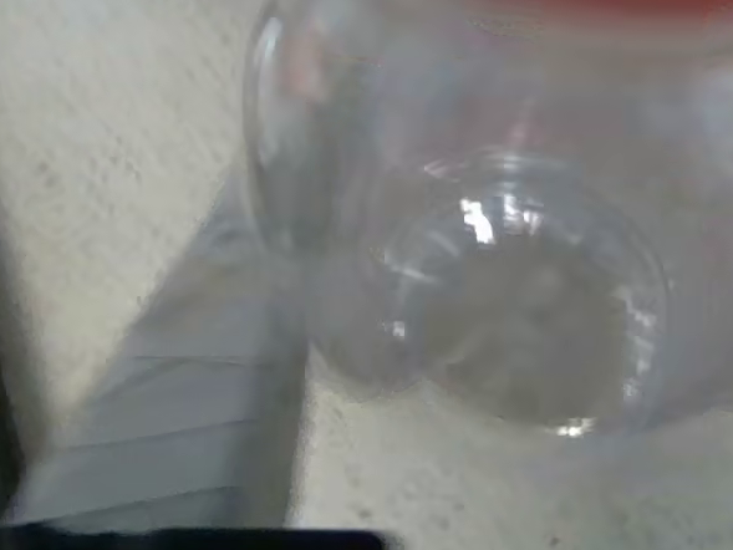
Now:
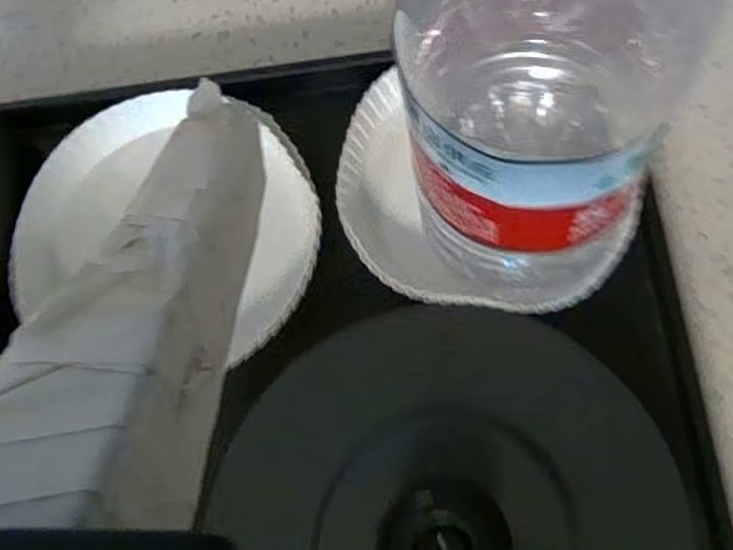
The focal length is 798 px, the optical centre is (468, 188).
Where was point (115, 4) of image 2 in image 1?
out of view
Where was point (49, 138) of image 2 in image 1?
out of view
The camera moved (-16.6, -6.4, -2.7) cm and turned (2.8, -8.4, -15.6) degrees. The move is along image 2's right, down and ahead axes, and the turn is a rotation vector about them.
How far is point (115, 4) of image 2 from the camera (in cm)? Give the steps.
In image 1: out of view, so can't triangulate
Estimated depth ≈ 29.7 cm
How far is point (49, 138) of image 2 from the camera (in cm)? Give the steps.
In image 1: out of view, so can't triangulate
Estimated depth ≈ 26.6 cm
